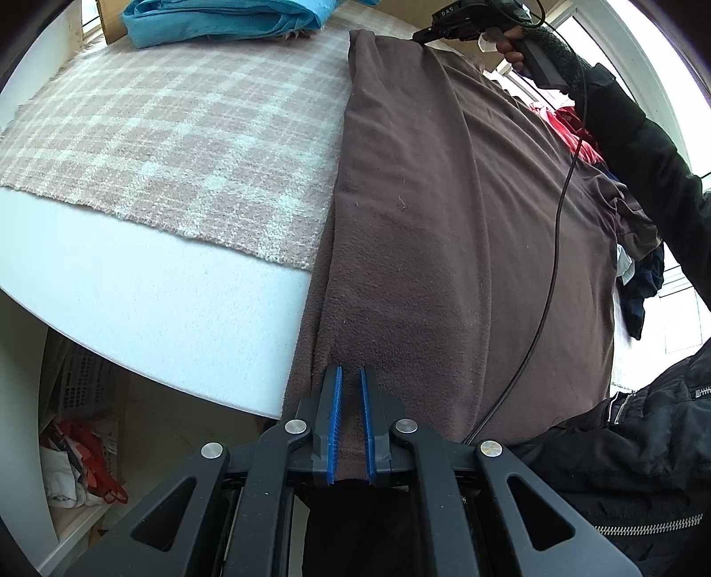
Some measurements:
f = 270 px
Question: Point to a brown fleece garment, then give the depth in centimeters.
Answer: x=467, y=221, 15.8 cm

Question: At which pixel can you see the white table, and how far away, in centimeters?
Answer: x=177, y=306, 10.4 cm

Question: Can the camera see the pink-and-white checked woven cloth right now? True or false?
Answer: true

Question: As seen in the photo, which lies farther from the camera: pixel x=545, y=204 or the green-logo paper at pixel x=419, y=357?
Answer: not found

